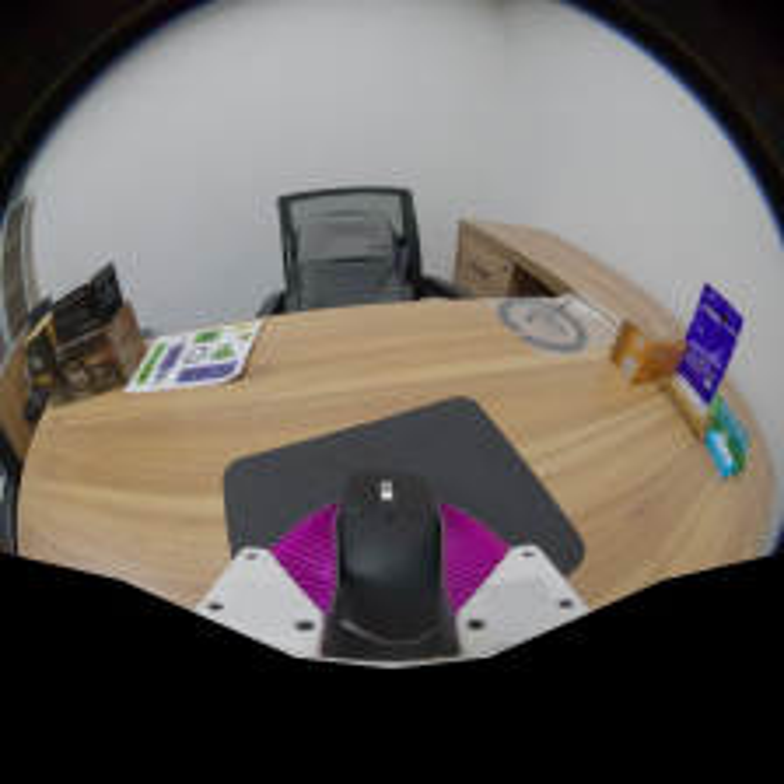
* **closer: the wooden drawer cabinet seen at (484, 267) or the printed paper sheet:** printed paper sheet
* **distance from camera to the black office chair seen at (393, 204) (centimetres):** 84.0
